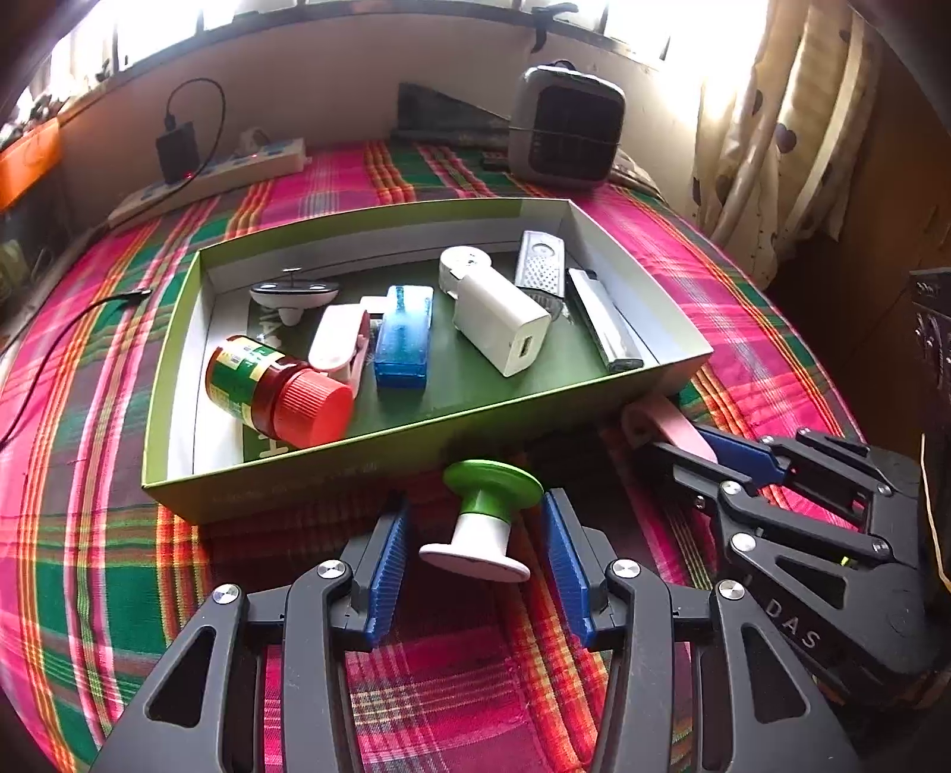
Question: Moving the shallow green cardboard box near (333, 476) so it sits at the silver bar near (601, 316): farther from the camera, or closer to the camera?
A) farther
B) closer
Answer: A)

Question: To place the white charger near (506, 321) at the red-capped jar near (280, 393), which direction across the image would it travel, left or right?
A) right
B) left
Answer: B)

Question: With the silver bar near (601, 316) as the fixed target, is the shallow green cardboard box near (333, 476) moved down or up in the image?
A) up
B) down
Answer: A)

